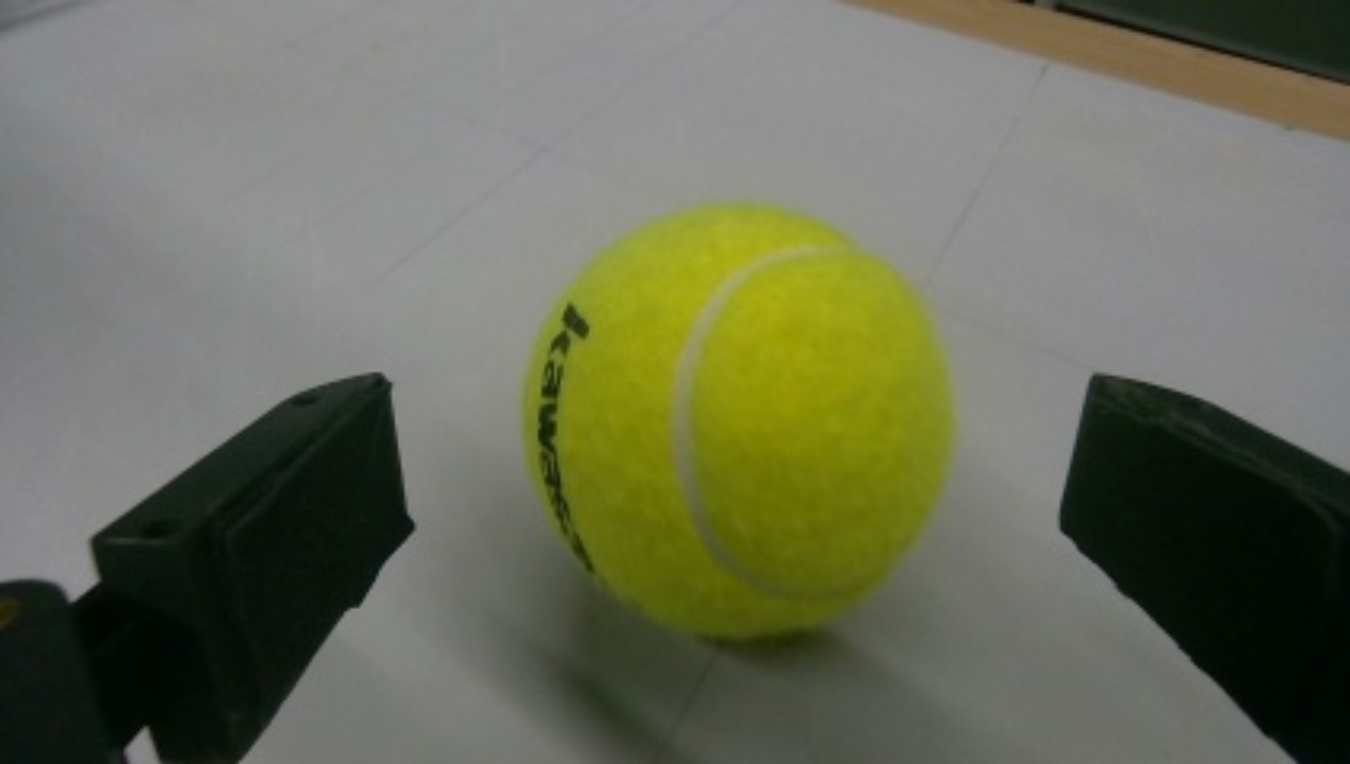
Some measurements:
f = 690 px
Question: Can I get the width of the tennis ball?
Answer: 5.8 centimeters

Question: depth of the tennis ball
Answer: Roughly 8.1 centimeters from the viewpoint.

